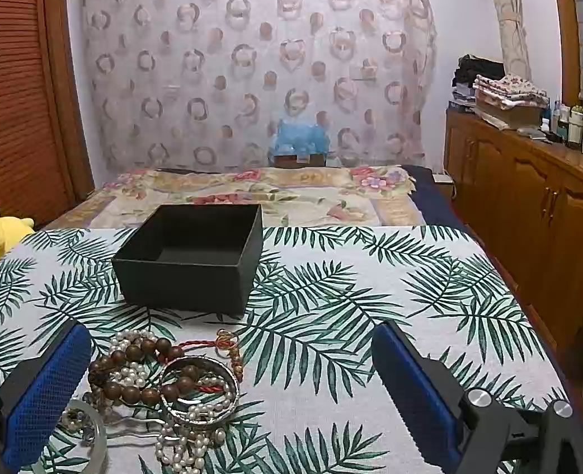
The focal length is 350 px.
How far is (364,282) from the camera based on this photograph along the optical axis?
13.98 inches

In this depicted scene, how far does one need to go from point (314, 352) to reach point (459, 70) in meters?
2.190

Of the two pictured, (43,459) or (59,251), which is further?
(59,251)

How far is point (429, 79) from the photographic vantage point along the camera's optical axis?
1.927 m

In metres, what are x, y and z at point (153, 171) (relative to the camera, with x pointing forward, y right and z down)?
(1.526, -0.649, -0.314)

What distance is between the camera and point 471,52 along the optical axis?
1796 mm

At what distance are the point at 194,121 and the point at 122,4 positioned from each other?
0.984 metres

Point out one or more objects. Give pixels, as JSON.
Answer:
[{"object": "red cord", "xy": [212, 343]}, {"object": "silver bangle", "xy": [200, 397]}]

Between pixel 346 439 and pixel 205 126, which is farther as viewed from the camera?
pixel 205 126

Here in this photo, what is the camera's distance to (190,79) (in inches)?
76.88

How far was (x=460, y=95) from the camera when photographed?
187.1 centimetres

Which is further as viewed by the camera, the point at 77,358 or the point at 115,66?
the point at 115,66

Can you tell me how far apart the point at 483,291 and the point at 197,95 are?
82.02 inches

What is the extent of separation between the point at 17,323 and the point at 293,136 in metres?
1.972

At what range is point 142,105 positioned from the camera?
6.613 ft

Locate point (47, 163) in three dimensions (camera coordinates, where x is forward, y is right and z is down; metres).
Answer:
(1.111, -0.967, -0.300)

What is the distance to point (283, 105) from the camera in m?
2.059

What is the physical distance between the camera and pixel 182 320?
306 mm
